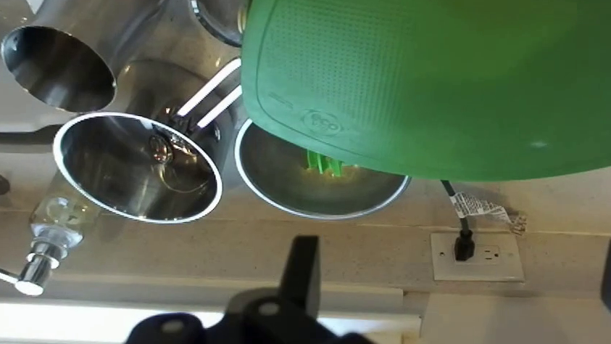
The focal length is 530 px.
Next, the distance between the point at 501,79 and the point at 297,91. I need it in centimetres. Return JSON.

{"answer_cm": 11.3}

Report the depth value at the metal bowl located at 320,187. I need it in centimetres. Return JSON.

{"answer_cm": 67.6}

Less than 10 centimetres between the lens and the point at 365,93? Return JSON.

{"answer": false}

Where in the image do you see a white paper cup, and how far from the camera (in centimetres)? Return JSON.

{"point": null, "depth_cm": null}

